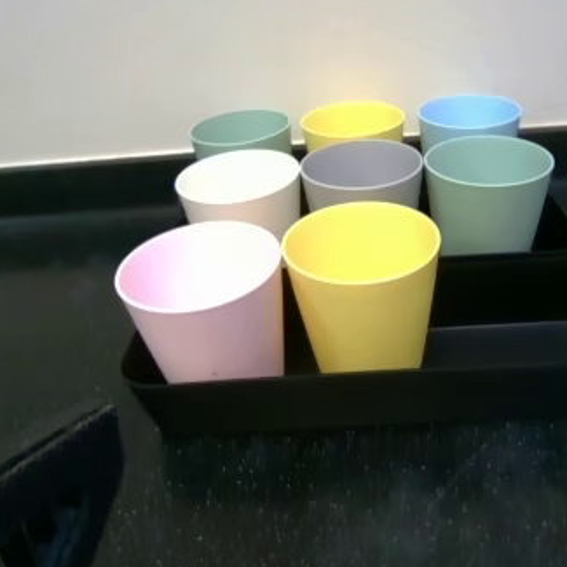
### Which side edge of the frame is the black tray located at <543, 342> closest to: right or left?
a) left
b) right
b) right

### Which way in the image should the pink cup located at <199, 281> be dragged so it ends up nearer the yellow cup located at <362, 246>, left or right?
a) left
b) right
b) right

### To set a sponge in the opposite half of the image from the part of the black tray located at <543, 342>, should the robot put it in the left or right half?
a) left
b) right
a) left

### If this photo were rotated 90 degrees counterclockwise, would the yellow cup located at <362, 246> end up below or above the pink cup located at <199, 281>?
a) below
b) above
b) above

